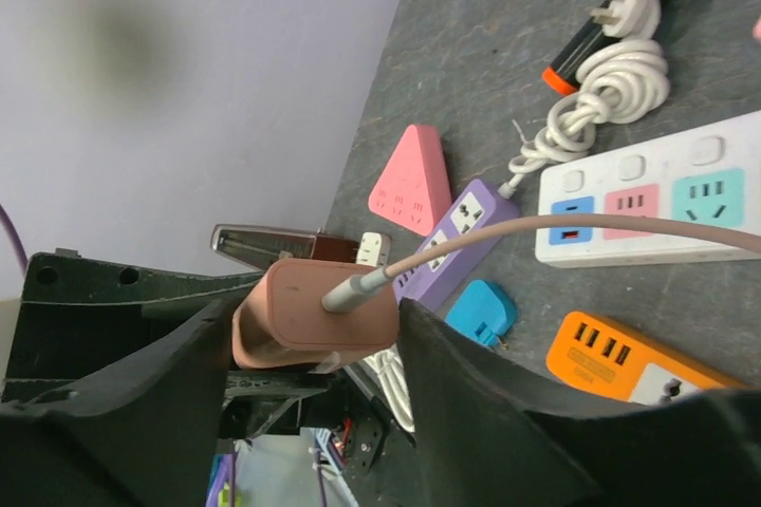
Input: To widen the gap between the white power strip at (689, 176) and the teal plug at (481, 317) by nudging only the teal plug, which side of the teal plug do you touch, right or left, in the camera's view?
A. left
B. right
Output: B
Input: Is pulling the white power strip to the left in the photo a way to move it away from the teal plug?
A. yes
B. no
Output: B
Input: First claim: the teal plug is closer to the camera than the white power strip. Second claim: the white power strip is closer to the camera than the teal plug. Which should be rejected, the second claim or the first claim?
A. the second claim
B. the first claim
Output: B
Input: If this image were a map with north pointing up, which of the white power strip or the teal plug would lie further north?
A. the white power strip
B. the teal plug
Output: A
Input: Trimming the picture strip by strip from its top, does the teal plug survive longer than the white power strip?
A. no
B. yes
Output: B
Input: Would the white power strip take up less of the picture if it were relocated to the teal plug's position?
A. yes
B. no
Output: A
